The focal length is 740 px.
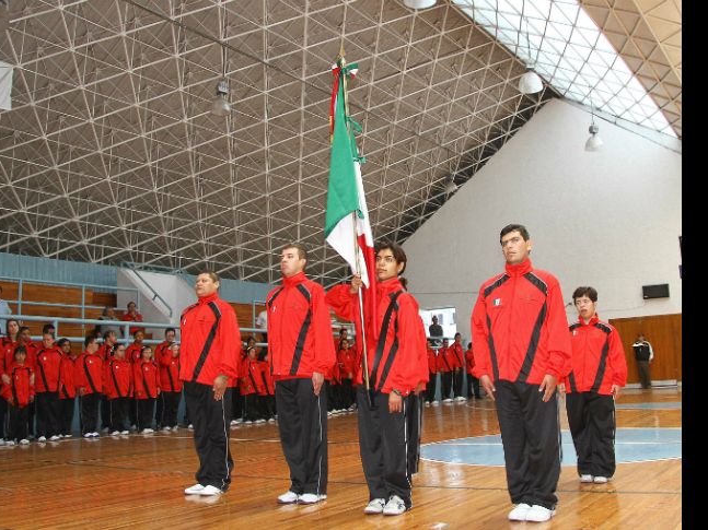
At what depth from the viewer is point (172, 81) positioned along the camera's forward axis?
20135 millimetres

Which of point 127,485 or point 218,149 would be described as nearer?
point 127,485

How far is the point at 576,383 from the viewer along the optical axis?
5.72 m

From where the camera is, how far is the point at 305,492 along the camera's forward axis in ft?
15.8

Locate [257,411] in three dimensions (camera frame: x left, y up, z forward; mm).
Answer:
(1976, -3009, 15081)

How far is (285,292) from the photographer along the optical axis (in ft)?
16.8

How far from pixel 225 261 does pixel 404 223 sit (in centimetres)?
750

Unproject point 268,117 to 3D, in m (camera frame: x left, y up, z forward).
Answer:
(2.60, 4.50, 22.41)

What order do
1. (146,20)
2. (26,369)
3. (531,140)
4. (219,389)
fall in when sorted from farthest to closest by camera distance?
(531,140)
(146,20)
(26,369)
(219,389)

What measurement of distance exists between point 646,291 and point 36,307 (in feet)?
59.7

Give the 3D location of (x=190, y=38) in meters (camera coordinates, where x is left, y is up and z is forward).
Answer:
(4.25, 5.90, 19.10)

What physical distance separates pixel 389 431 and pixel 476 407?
13.3 m

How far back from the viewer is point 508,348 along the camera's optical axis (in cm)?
421

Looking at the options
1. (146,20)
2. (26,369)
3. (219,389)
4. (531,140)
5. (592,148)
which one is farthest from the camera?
(531,140)

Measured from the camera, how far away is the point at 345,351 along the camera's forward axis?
1703 centimetres

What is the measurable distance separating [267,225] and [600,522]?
23.5 metres

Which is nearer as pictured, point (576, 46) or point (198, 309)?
point (198, 309)

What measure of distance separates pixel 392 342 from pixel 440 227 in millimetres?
24260

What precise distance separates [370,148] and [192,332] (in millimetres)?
20784

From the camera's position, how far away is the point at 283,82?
70.9 feet

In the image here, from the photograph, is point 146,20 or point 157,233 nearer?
point 146,20

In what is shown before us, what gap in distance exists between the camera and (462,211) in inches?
1105

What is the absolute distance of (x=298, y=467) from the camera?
485 cm
